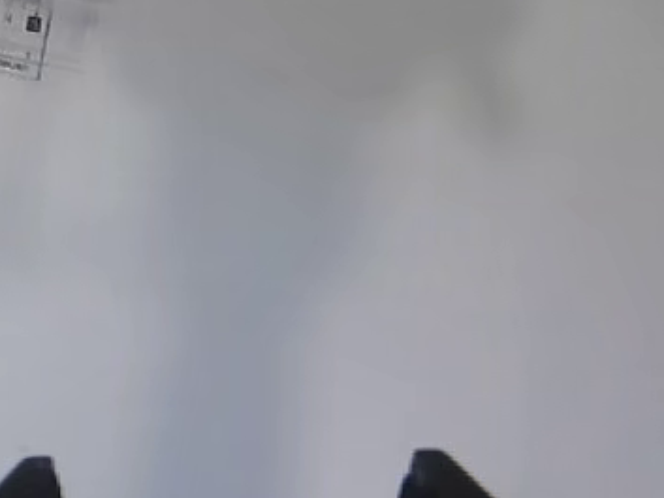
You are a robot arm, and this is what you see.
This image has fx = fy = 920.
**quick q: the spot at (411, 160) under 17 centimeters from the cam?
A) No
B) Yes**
A

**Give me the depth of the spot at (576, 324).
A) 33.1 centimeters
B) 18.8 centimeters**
A

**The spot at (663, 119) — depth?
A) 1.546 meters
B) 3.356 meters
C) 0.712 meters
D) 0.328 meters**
D

